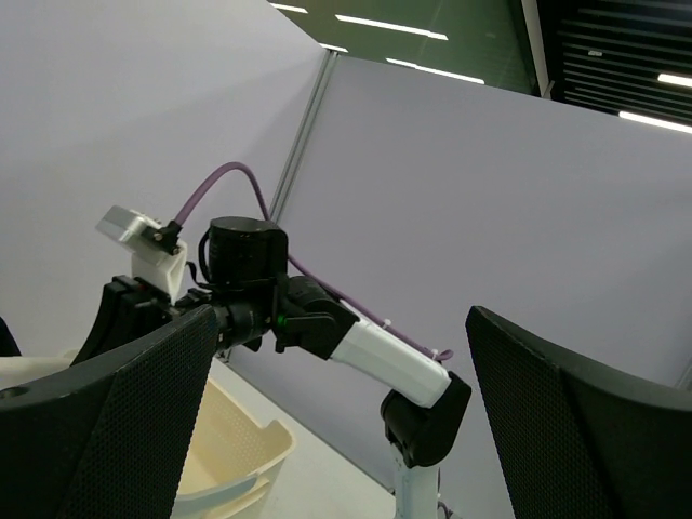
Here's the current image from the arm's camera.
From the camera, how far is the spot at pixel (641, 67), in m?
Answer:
Roughly 3.071m
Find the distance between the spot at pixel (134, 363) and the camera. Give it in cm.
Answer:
Roughly 9.3cm
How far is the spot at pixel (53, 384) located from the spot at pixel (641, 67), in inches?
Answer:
Roughly 157.7in
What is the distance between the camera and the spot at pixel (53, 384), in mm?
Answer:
Roughly 81mm
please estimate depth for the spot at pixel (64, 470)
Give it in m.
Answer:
Roughly 0.070m
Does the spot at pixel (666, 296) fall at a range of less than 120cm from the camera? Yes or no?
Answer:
Yes
